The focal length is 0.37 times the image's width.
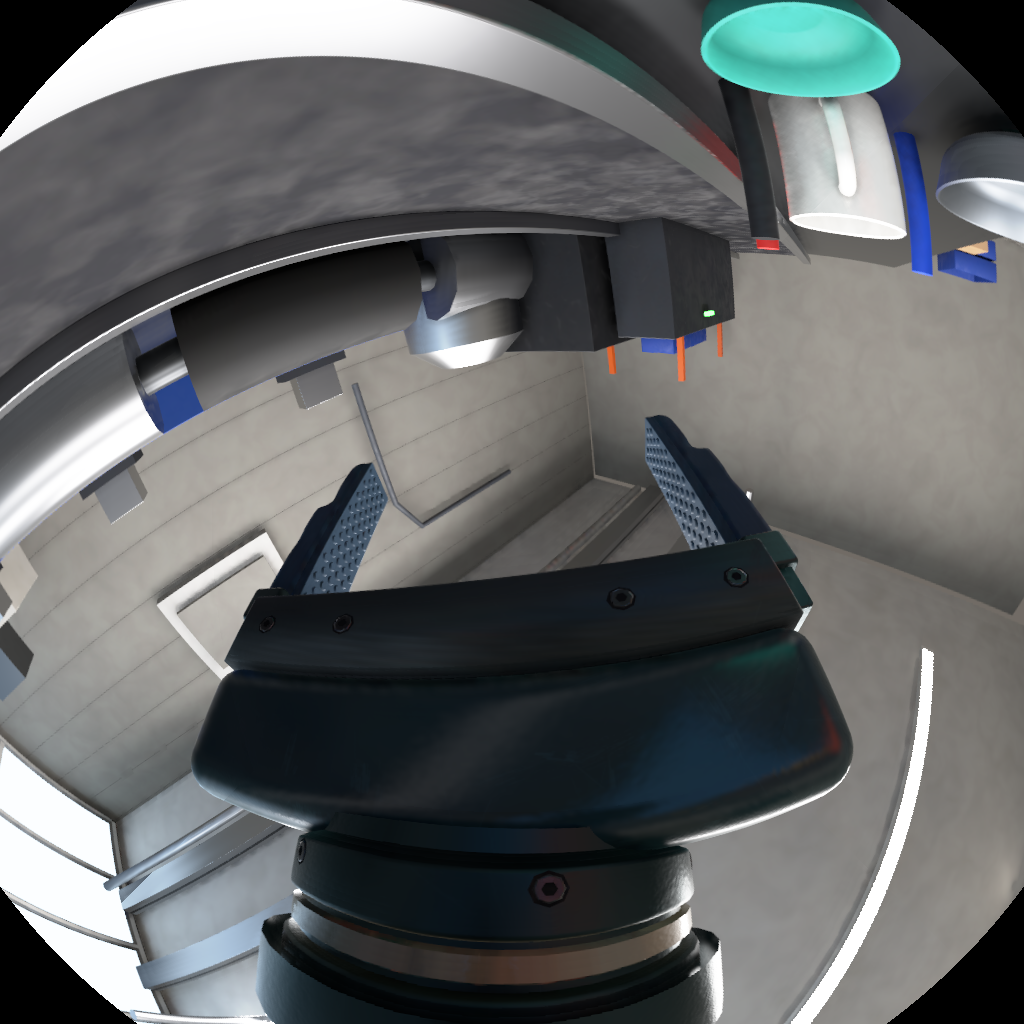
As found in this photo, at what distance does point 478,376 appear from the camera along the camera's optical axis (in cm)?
394.5

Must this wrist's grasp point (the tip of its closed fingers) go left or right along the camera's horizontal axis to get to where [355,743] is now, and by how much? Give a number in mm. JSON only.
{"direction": "left", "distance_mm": 21}

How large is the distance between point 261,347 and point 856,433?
482.2 cm

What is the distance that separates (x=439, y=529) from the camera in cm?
416.5

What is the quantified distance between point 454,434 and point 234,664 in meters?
4.021

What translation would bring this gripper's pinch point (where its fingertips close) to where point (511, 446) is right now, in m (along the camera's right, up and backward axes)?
(-0.004, 0.774, -4.445)

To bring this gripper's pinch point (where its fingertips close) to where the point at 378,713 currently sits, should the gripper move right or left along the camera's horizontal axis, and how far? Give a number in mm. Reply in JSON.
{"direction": "left", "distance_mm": 18}

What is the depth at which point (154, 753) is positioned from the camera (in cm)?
209.0

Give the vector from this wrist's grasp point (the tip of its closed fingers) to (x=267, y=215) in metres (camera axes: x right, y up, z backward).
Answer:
(-0.175, 0.193, -0.025)

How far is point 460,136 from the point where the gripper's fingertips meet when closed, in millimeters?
210

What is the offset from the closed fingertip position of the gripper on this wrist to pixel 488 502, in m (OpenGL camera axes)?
(-0.280, 0.093, -4.434)

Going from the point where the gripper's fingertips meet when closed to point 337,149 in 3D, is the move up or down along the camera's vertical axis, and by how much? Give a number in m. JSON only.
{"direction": "up", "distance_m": 0.179}

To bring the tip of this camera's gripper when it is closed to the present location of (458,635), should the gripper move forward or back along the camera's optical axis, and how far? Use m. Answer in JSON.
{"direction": "back", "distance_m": 0.092}

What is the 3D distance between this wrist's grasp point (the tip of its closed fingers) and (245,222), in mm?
266

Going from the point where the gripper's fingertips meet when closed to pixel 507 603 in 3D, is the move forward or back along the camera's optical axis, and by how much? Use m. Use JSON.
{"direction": "back", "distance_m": 0.088}

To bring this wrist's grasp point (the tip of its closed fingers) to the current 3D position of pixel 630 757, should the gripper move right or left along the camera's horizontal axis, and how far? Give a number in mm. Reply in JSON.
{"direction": "right", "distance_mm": 16}

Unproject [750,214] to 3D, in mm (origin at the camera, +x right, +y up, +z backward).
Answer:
(149, 186, -154)

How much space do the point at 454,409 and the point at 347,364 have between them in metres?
1.263

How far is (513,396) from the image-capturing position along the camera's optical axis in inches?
172.68

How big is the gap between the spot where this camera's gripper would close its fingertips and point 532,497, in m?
5.001
